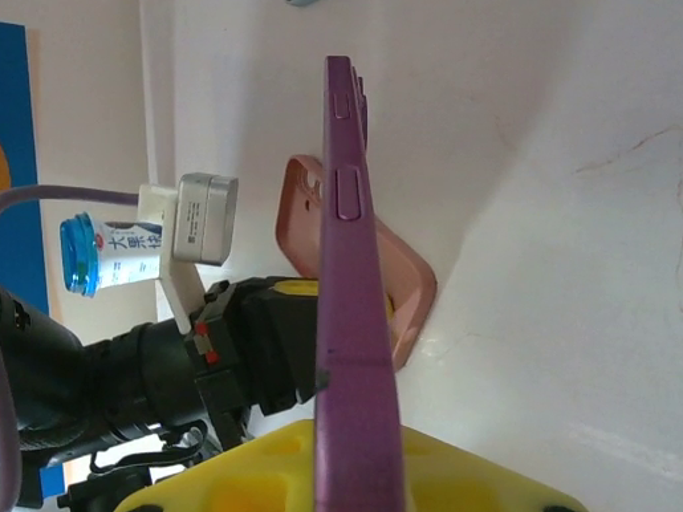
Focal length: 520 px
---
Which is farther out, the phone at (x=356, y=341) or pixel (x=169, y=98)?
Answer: Pixel (x=169, y=98).
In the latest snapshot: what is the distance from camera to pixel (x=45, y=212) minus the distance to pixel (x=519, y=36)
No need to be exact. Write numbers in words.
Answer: Fifty centimetres.
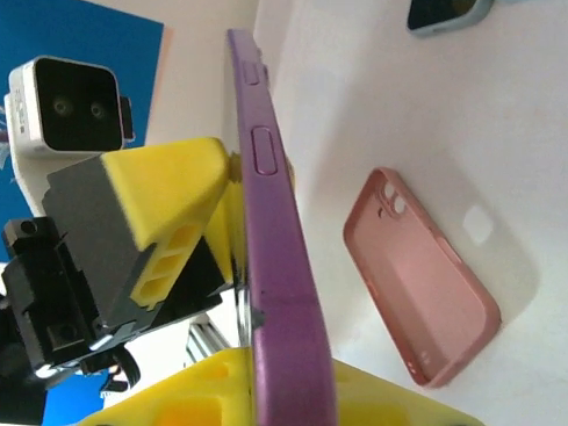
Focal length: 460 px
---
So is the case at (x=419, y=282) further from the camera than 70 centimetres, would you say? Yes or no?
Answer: No.
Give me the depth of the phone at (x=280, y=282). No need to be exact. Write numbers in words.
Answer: Seven centimetres.
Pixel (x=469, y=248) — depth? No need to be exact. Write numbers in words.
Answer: Twenty-seven centimetres.
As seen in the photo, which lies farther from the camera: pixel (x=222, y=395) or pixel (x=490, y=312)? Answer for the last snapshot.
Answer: Pixel (x=490, y=312).
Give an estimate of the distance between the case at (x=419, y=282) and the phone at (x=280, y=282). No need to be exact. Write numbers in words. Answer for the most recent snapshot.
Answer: Twenty-five centimetres.
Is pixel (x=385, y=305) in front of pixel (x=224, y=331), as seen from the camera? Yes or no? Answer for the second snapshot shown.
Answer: Yes.
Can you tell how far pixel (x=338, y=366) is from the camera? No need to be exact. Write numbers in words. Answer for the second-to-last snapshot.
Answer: Six centimetres.
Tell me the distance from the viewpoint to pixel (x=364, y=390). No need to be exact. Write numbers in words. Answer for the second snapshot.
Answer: Seven centimetres.
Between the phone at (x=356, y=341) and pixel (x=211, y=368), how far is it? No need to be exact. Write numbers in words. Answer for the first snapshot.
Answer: Nineteen centimetres.
